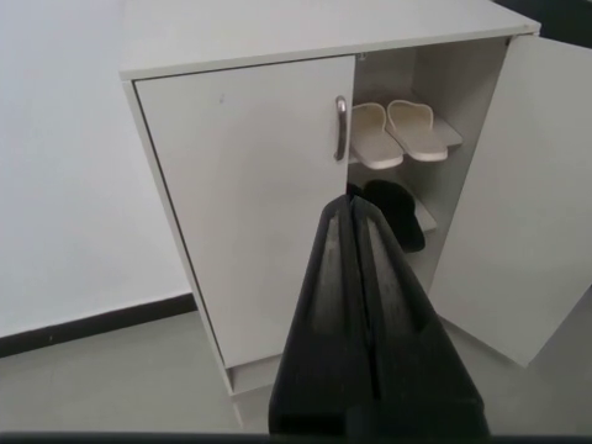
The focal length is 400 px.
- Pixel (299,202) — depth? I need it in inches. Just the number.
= 22.0
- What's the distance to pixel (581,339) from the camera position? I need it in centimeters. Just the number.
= 98.9
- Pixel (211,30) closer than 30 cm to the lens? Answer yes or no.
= no
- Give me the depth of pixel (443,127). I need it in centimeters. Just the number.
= 69.1
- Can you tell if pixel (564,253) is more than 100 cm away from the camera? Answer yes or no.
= no
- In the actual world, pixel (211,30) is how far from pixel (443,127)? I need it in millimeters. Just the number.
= 425
